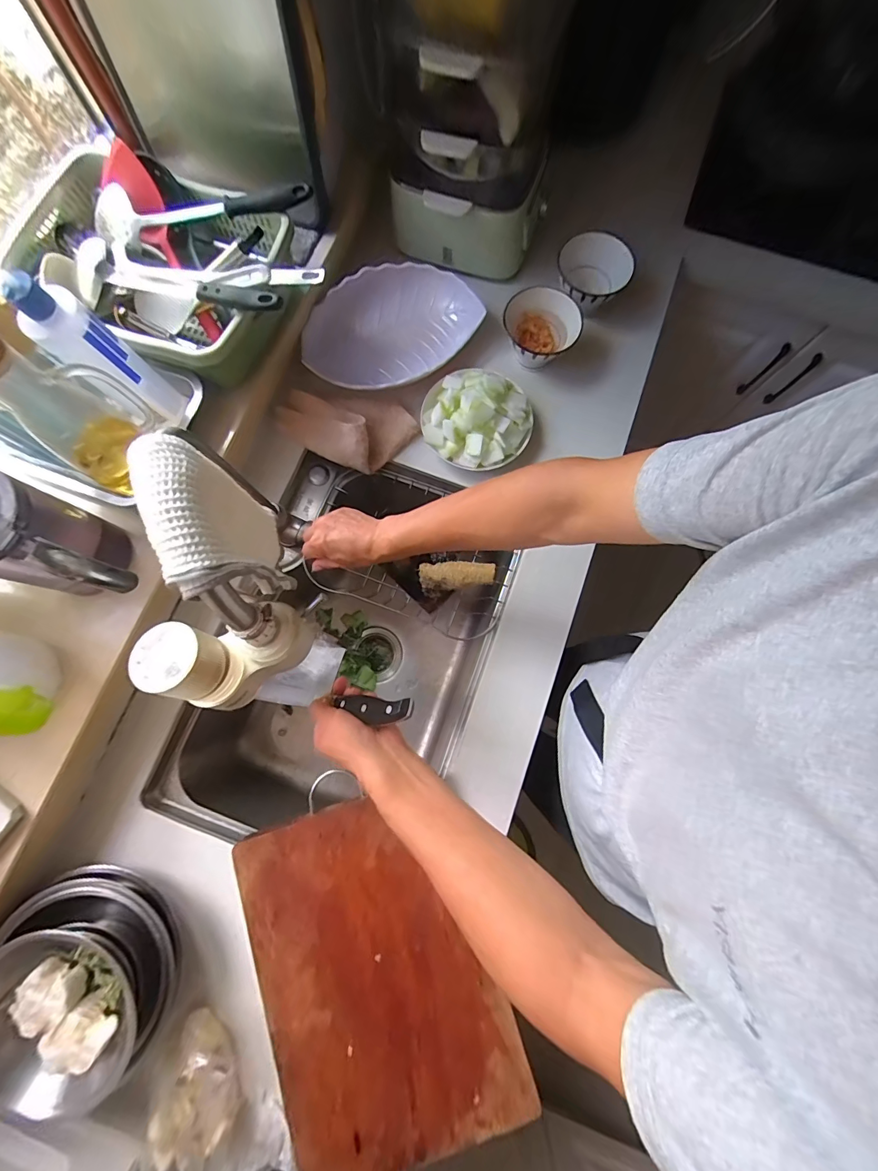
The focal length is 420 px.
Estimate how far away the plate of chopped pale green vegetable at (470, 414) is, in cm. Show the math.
Opposite edges: (419, 419), (534, 419)
True size ≈ 17.8 cm
Size in the image = 534 − 419 = 115 px
Distance from the camera = focal length × true size / size in the image = 420 × 17.8 / 115 = 65.0 cm
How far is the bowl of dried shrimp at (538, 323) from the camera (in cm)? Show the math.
Opposite edges: (539, 286), (539, 368)
True size ≈ 13.5 cm
Size in the image = 368 − 286 = 82 px
Distance from the camera = focal length × true size / size in the image = 420 × 13.5 / 82 = 69.1 cm
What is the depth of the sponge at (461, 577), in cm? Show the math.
Opposite edges: (418, 579), (495, 573)
True size ≈ 13.0 cm
Size in the image = √((495 − 418)² + (579 − 573)²) = 77 px
Distance from the camera = focal length × true size / size in the image = 420 × 13.0 / 77 = 70.9 cm
